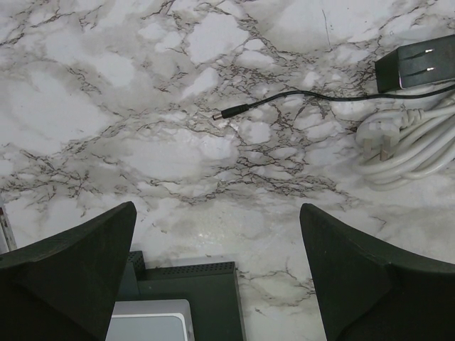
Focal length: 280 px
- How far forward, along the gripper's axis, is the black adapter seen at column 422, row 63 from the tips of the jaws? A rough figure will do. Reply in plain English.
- Depth-wise, along the approach, the black adapter seen at column 422, row 63 lies in front of the fingers by 116mm.
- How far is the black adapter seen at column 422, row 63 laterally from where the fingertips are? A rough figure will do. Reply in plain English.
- The horizontal offset in the image from the tool tip to the black adapter seen at column 422, row 63 is 153mm right.
